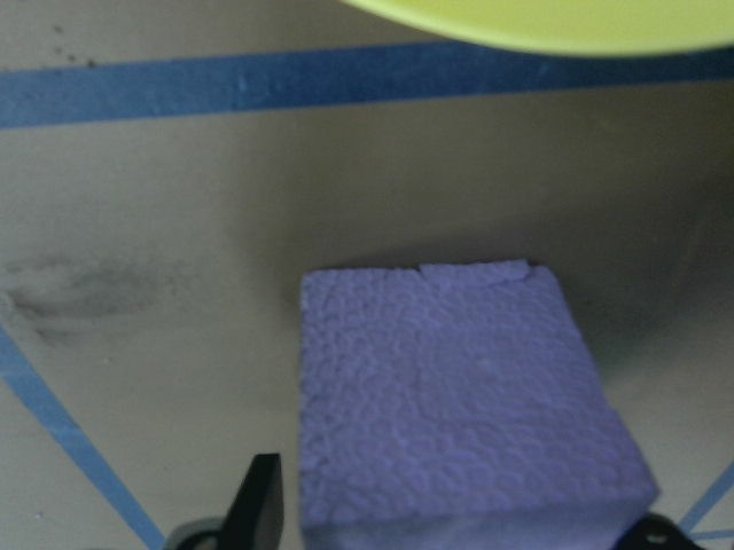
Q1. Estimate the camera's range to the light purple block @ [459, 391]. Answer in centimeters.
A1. 9.8 centimeters

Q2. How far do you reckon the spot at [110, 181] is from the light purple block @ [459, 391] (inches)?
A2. 3.1 inches

